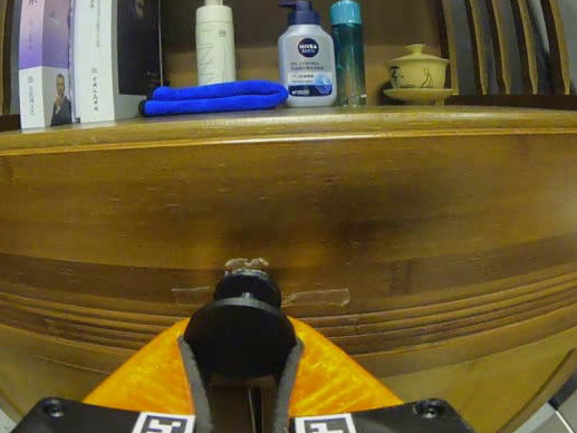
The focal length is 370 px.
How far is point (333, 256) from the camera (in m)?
0.151
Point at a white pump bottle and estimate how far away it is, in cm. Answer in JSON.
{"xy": [213, 31], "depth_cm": 36.7}
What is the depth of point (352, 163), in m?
0.143
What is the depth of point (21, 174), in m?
0.155
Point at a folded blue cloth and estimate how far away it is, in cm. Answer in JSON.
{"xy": [213, 97], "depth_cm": 33.1}
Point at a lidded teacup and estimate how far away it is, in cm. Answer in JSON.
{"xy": [417, 71], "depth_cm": 37.9}
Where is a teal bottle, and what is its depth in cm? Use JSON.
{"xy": [348, 49], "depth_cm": 37.8}
